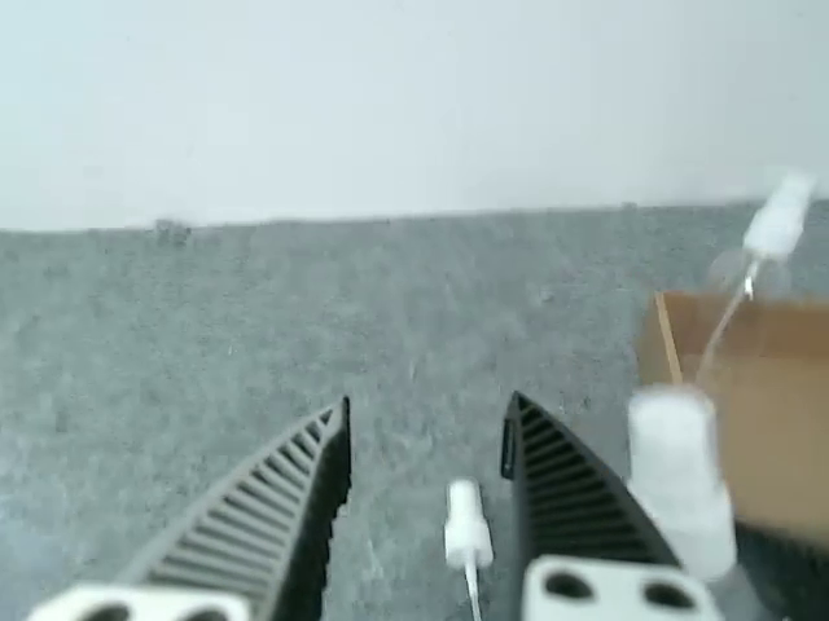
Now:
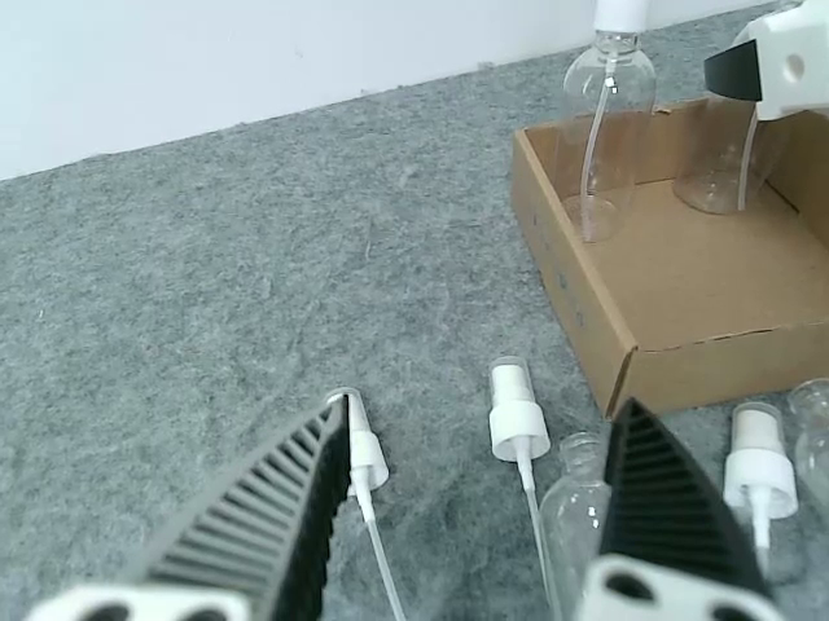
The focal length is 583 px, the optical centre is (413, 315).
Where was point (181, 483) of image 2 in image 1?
hidden
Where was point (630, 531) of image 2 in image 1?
on the gripper
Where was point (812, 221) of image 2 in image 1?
out of view
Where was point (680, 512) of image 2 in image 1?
on the gripper
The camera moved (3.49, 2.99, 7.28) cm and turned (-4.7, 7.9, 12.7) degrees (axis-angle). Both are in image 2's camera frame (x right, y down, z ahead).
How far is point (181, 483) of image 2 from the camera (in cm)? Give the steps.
Same point in image 1: hidden, so can't triangulate
Estimated depth ≈ 27.7 cm
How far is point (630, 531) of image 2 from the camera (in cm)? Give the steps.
Same point in image 1: it moves with the camera, so can't triangulate
Estimated depth ≈ 8.8 cm
